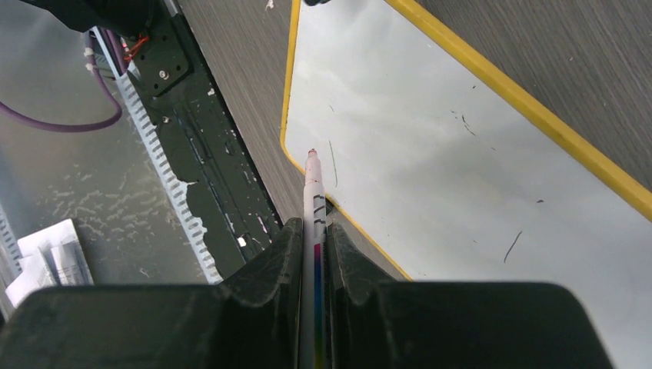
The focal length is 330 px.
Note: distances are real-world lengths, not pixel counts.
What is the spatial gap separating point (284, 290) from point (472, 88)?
0.398 feet

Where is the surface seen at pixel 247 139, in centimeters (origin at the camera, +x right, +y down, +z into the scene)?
(-8.5, -5.6, 37.8)

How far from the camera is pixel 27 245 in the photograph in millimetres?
531

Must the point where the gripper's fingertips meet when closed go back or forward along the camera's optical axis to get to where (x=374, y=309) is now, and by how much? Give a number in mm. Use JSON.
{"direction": "back", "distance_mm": 110}

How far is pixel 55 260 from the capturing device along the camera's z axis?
0.468m

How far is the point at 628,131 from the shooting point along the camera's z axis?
0.846ft

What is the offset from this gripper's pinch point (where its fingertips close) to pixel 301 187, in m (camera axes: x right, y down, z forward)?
(-0.020, -0.020, 0.212)

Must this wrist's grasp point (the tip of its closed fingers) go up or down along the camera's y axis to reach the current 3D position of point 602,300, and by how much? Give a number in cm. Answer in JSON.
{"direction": "down", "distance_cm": 4.3}

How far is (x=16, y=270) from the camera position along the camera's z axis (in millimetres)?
556

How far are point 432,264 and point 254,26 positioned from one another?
11.84 inches

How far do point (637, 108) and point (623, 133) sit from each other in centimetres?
2.0

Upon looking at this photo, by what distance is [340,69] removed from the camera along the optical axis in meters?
0.193

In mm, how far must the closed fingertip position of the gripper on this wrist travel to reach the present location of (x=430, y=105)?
86

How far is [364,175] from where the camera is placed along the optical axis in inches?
10.24

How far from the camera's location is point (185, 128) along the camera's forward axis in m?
0.404

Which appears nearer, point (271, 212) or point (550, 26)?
point (550, 26)

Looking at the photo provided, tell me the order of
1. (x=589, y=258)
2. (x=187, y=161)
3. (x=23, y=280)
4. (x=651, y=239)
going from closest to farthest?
(x=651, y=239) → (x=589, y=258) → (x=187, y=161) → (x=23, y=280)

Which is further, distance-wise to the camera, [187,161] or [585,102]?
[187,161]

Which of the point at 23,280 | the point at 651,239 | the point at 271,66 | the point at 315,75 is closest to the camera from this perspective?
the point at 651,239

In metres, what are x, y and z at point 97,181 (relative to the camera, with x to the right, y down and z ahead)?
(-0.317, -0.011, 0.465)

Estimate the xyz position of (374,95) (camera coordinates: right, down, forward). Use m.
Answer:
(0.030, -0.053, 0.190)

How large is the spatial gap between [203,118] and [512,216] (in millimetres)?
340

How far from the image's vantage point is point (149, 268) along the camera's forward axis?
45.0 centimetres

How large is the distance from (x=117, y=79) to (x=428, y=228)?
0.430m

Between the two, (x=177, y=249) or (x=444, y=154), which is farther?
(x=177, y=249)

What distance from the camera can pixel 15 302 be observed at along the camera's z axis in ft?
1.799

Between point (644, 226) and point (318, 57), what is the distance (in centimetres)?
17.5
